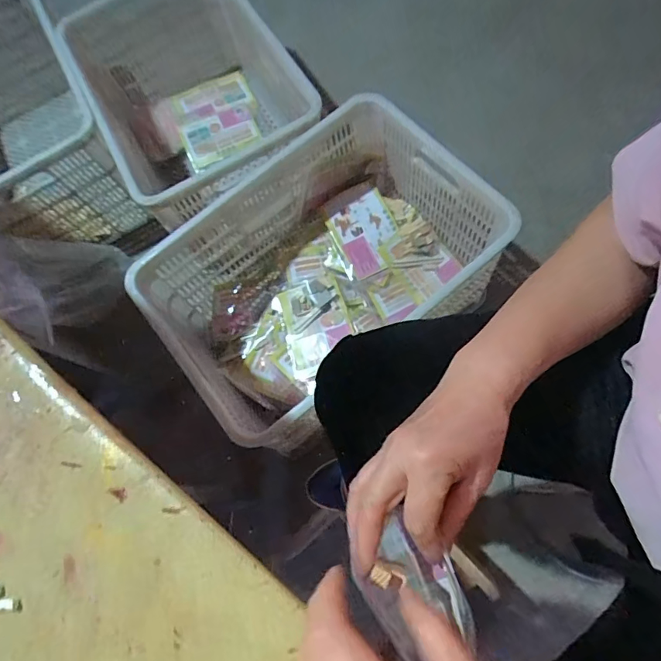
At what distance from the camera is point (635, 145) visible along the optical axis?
0.376 m

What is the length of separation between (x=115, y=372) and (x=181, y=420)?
183 millimetres

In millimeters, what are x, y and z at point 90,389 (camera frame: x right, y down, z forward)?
(-514, 127, 1008)

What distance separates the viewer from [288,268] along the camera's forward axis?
1.077 metres

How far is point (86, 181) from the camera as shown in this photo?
105.3cm

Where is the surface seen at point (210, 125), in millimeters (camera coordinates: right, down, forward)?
(-333, -566, 1303)

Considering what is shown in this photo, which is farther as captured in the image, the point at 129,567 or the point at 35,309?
the point at 35,309

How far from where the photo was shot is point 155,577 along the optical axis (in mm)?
298

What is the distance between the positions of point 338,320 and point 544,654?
0.739 m

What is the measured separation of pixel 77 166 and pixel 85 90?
20.8 cm

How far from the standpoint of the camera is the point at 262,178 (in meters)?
0.945

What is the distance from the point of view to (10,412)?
342mm

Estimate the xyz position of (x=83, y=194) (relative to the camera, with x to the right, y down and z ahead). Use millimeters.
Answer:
(-567, -311, 1081)

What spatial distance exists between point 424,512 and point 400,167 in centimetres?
92.7

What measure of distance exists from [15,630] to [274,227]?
0.902 metres

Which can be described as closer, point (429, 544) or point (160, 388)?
point (429, 544)

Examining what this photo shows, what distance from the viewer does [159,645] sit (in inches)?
11.15

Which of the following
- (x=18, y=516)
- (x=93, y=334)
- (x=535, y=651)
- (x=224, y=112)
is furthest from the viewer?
(x=224, y=112)

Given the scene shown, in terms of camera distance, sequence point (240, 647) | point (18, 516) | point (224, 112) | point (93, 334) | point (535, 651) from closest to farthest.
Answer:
point (240, 647) < point (18, 516) < point (535, 651) < point (93, 334) < point (224, 112)

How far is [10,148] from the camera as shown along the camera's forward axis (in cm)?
128.8

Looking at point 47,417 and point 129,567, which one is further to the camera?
point 47,417

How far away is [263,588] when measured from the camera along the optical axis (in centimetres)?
28.4

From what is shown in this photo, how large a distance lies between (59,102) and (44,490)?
4.194ft
